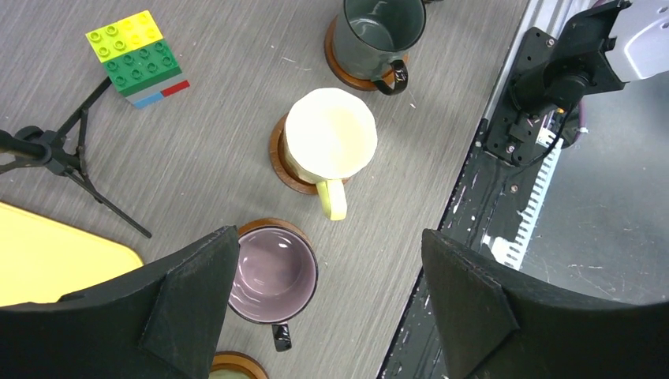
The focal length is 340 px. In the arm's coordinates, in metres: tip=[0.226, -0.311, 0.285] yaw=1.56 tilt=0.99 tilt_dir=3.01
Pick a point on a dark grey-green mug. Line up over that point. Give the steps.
Dark grey-green mug: at (379, 28)
Where the gripper would land: (297, 231)
Gap right in the image ≈ 0.106 m
Gap up in the image ≈ 0.256 m
Image right, in the arm's axes = (cos(yaw), sin(yaw)) = (cos(1.56), sin(1.56)) = (0.011, 1.000)
Image up, in the arm's axes = (-sin(yaw), cos(yaw)) = (-1.000, 0.011)
Move = gap right × image right + gap up × image up = 0.106 × (0.011, 1.000) + 0.256 × (-1.000, 0.011) = (-0.255, 0.109) m
Goal = tip + move = (0.226, -0.311) + (-0.255, 0.109) = (-0.029, -0.202) m
Length of the move = √((-0.255)² + 0.109²) = 0.277 m
Lined up before moving (within 0.02 m)? 0.277 ≥ 0.02, so no
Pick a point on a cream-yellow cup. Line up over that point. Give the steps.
Cream-yellow cup: at (328, 142)
Where the gripper would land: (297, 231)
Gap right in the image ≈ 0.024 m
Gap up in the image ≈ 0.077 m
Image right, in the arm's axes = (cos(yaw), sin(yaw)) = (cos(1.56), sin(1.56)) = (0.011, 1.000)
Image up, in the arm's axes = (-sin(yaw), cos(yaw)) = (-1.000, 0.011)
Move = gap right × image right + gap up × image up = 0.024 × (0.011, 1.000) + 0.077 × (-1.000, 0.011) = (-0.077, 0.025) m
Goal = tip + move = (0.226, -0.311) + (-0.077, 0.025) = (0.149, -0.286) m
Length of the move = √((-0.077)² + 0.025²) = 0.081 m
Lined up before moving (within 0.02 m)? 0.081 ≥ 0.02, so no
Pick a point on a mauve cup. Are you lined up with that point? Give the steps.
Mauve cup: at (274, 282)
Where the gripper would land: (297, 231)
Gap right in the image ≈ -0.018 m
Gap up in the image ≈ -0.057 m
Image right, in the arm's axes = (cos(yaw), sin(yaw)) = (cos(1.56), sin(1.56)) = (0.011, 1.000)
Image up, in the arm's axes = (-sin(yaw), cos(yaw)) = (-1.000, 0.011)
Move = gap right × image right + gap up × image up = -0.018 × (0.011, 1.000) + (-0.057) × (-1.000, 0.011) = (0.057, -0.019) m
Goal = tip + move = (0.226, -0.311) + (0.057, -0.019) = (0.283, -0.330) m
Length of the move = √(0.057² + (-0.019)²) = 0.060 m
Lined up (within 0.02 m)? 0.060 ≥ 0.02, so no
